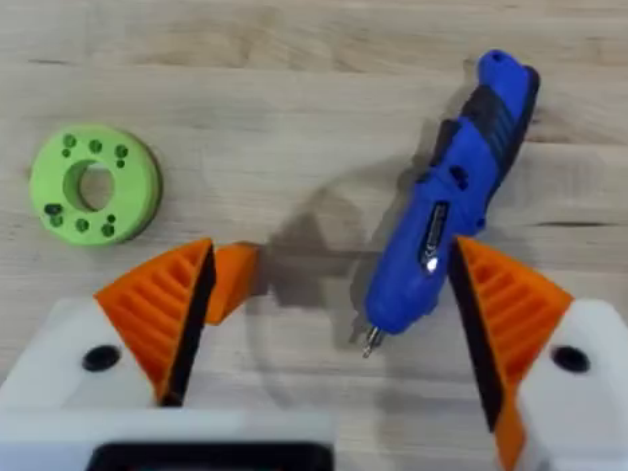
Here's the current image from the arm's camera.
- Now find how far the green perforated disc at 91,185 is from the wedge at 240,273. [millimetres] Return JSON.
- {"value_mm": 145}
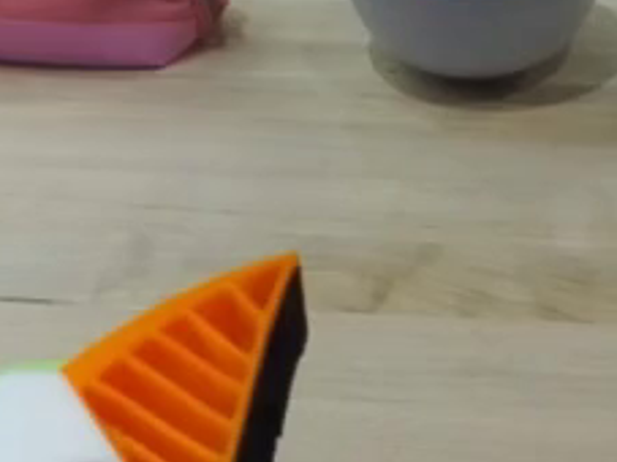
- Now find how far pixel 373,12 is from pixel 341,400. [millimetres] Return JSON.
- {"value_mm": 224}
